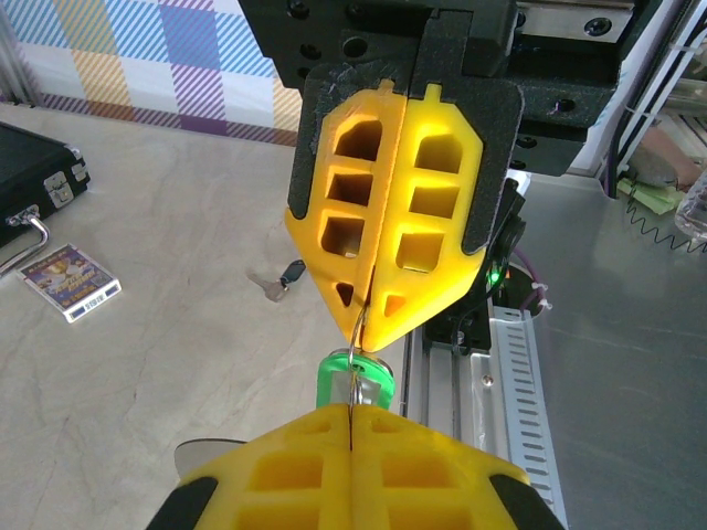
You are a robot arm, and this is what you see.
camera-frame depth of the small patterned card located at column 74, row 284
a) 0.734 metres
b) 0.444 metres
b)
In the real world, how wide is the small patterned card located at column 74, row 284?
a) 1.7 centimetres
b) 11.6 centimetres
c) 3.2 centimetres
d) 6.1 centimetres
d)
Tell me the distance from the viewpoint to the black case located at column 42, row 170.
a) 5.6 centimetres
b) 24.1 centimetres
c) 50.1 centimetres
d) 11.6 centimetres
c)
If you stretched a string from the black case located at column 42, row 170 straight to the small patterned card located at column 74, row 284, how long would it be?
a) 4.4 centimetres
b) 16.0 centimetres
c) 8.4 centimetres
b)
